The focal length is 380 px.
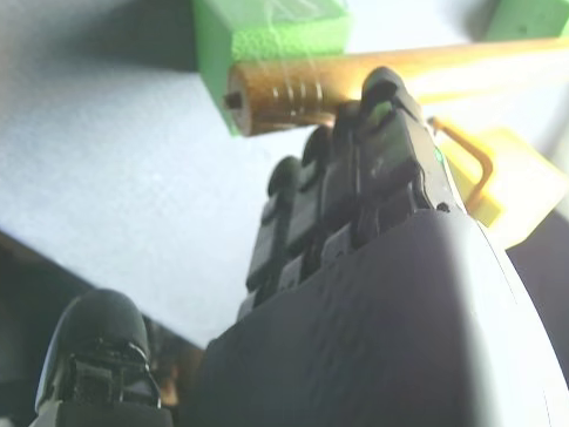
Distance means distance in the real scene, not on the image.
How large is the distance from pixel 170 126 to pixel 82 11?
82mm

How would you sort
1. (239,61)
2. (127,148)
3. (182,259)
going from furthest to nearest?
(182,259)
(127,148)
(239,61)

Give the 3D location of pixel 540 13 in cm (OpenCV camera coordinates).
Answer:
(18.4, -14.4, 27.3)

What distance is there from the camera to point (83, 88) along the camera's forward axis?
214 millimetres

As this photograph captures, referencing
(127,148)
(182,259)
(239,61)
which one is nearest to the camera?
(239,61)

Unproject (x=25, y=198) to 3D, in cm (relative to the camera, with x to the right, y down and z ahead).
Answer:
(-16.5, -0.9, 24.8)

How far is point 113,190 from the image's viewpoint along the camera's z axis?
0.274 metres

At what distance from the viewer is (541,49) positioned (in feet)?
0.735

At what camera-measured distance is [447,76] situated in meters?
0.193

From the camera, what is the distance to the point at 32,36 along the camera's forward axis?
0.611 feet

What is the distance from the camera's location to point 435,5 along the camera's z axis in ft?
0.910

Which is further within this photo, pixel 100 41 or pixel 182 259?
pixel 182 259

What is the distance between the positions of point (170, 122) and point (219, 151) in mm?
47

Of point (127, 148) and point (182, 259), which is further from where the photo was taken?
point (182, 259)

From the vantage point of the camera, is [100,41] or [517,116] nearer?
[100,41]

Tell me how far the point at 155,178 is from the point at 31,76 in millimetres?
102

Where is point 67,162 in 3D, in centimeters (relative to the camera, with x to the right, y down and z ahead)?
(-13.5, -3.2, 24.3)

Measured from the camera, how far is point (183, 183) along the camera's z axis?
0.980 feet

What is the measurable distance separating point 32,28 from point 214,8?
0.292 feet

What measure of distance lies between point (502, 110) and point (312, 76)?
35.9 cm

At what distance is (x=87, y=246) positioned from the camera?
11.94 inches

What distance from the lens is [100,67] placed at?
210 millimetres
